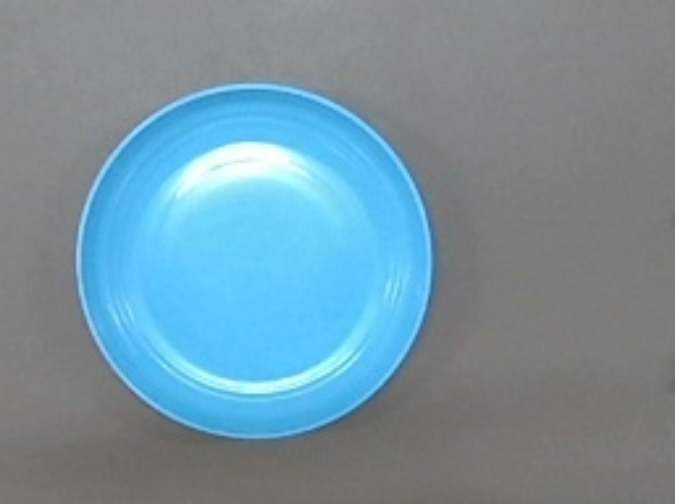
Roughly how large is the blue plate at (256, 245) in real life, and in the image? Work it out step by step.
Actual span ≈ 19.8 cm
Edge pixels: (77, 261), (432, 261)
Span in pixels = 432 - 77 = 355 px
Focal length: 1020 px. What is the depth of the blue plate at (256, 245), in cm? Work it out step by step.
Distance = focal length * actual span / span in pixels = 1020 * 19.8 / 355 = 56.9 cm
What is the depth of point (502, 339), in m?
0.597
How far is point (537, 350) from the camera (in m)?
0.598
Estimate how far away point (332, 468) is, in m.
0.613
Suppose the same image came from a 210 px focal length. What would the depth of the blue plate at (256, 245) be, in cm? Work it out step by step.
Distance = focal length * actual span / span in pixels = 210 * 19.8 / 355 = 11.7 cm
